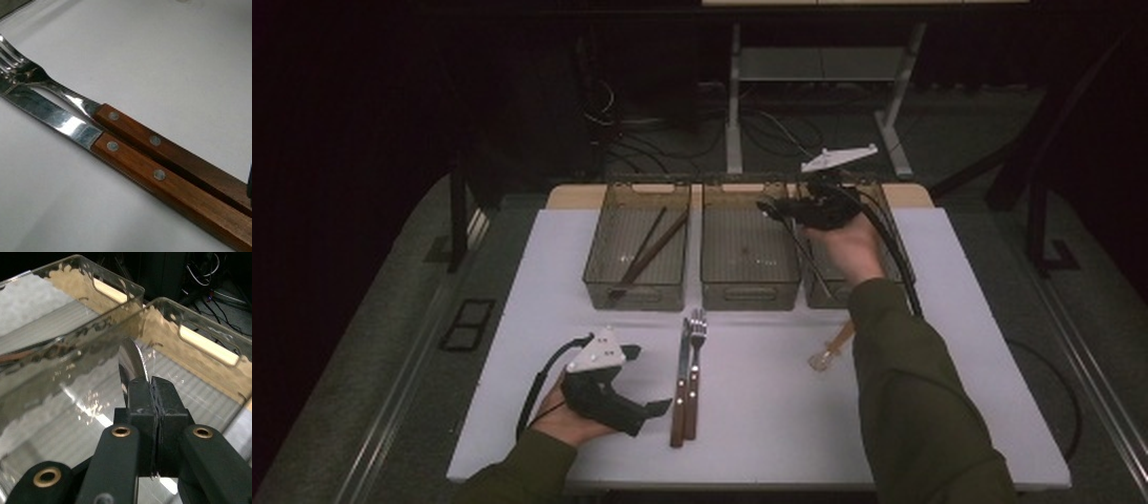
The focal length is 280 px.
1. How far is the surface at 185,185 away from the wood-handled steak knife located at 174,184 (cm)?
Around 0.6 centimetres, point to point.
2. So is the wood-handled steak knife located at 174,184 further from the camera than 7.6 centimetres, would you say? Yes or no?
yes
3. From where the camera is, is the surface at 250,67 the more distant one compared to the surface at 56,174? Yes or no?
yes
